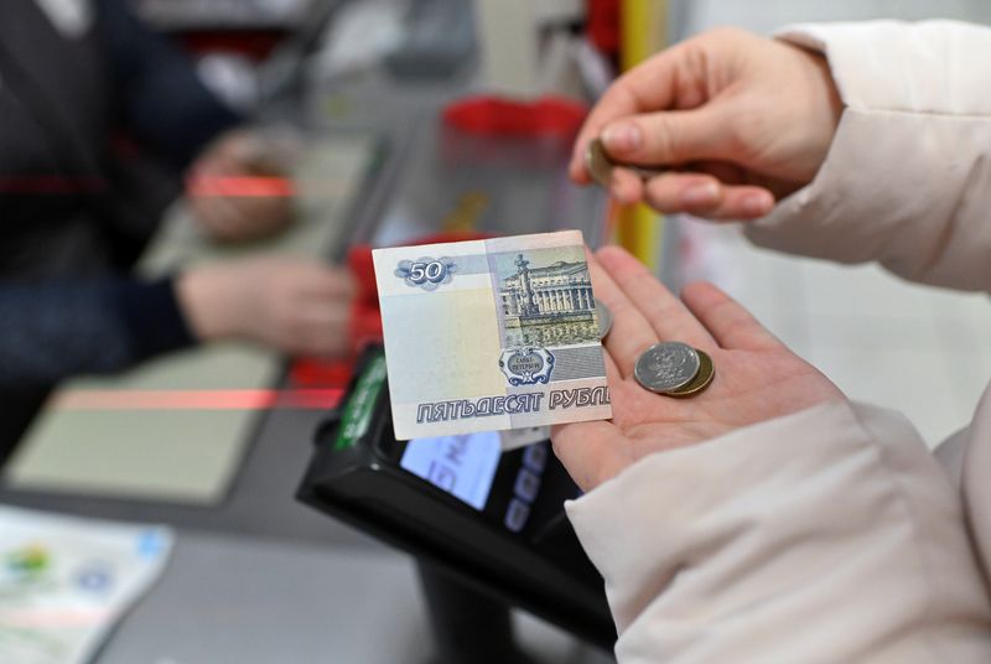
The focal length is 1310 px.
The card payment terminal — depth (inches)? Answer: 18.5
How far off is the banknote located at x=489, y=335 from whoever took this picture (inches)? Answer: 17.9
